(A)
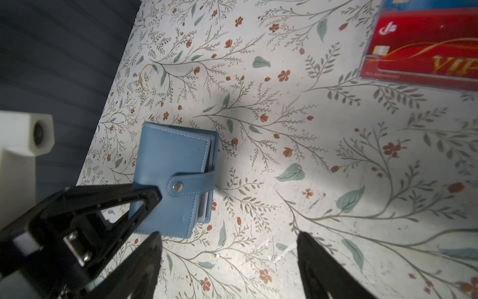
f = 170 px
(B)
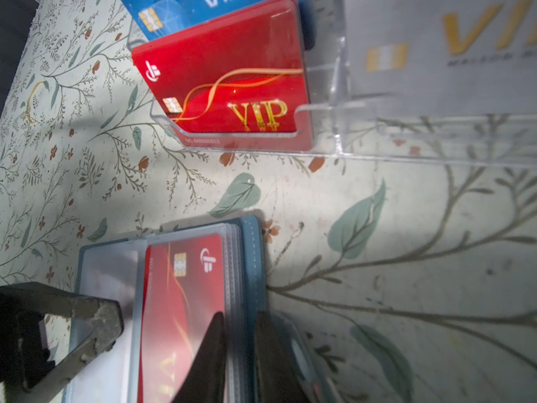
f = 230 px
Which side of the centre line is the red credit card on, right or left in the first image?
right
